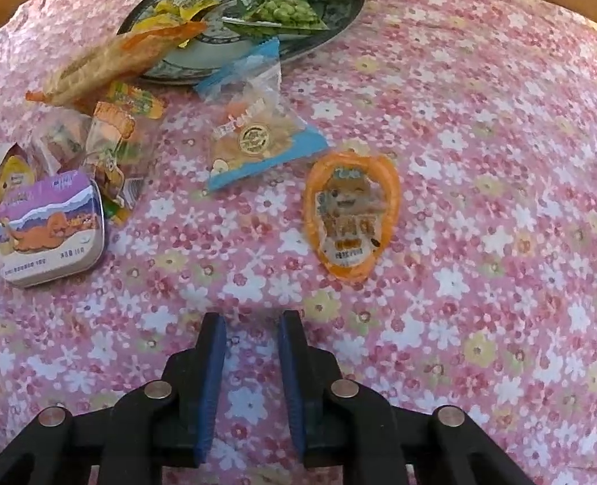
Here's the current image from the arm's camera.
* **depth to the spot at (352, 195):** 12.3 cm
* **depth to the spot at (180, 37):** 14.5 cm
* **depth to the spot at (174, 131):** 16.0 cm
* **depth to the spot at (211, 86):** 15.5 cm
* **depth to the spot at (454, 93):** 15.9 cm
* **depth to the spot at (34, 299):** 12.6 cm
